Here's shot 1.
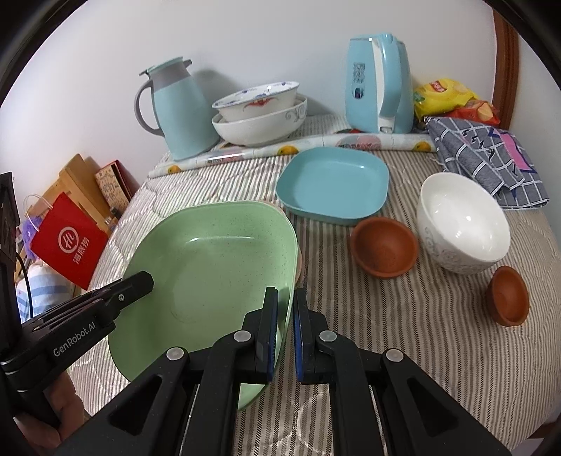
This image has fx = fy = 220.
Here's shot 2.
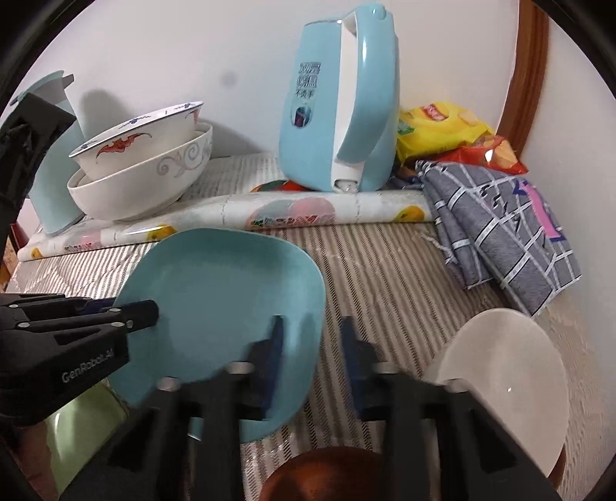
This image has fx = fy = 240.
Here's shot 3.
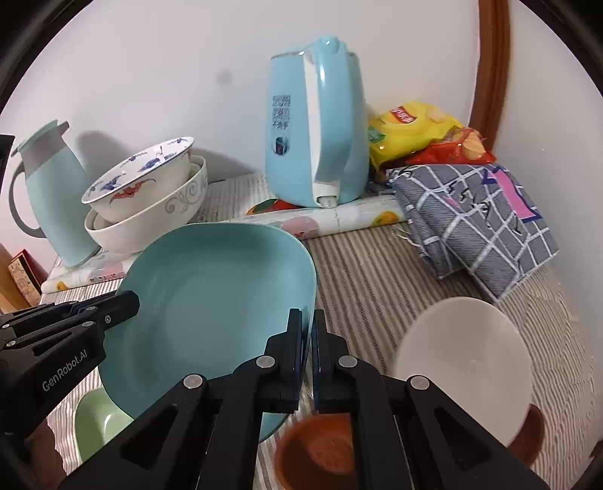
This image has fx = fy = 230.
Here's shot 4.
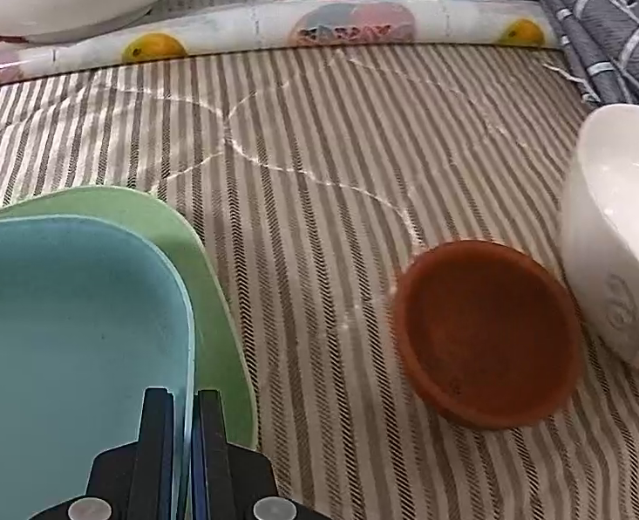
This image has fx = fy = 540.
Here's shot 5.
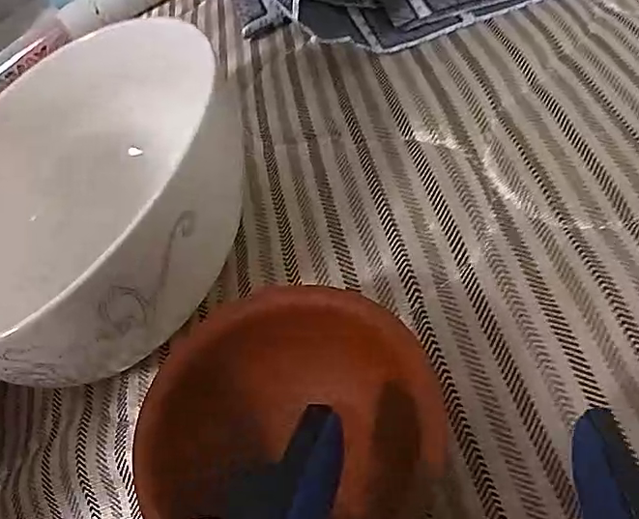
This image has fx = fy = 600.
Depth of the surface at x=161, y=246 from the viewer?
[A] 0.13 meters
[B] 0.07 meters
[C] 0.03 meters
A
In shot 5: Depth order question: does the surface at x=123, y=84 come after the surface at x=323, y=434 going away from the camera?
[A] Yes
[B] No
A
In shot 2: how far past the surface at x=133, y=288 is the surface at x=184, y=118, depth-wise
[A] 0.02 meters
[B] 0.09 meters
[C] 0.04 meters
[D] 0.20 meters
C
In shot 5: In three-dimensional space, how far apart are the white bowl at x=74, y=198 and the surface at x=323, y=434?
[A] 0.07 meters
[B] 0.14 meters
B
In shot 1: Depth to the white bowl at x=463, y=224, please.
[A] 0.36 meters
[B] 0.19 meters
B
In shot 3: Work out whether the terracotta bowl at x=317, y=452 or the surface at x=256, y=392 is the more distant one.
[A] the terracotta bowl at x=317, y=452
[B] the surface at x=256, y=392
A
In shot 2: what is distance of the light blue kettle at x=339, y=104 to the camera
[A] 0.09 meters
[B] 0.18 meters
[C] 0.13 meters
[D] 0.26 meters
B
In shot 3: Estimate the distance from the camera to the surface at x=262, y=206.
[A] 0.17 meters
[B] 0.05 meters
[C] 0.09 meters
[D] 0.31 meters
D
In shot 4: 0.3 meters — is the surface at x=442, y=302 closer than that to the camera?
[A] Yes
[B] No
A
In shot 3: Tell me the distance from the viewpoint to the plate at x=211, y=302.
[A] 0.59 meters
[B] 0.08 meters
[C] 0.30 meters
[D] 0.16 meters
D
